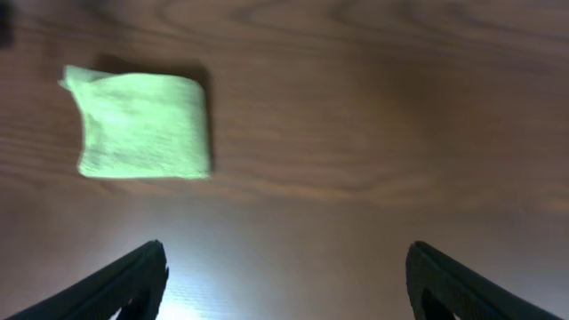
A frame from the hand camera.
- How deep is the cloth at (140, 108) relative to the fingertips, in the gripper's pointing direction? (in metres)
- 0.251 metres
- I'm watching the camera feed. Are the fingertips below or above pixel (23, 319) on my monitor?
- above
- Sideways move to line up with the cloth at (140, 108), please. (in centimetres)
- left 16.4 centimetres
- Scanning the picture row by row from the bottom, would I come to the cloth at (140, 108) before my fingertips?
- no
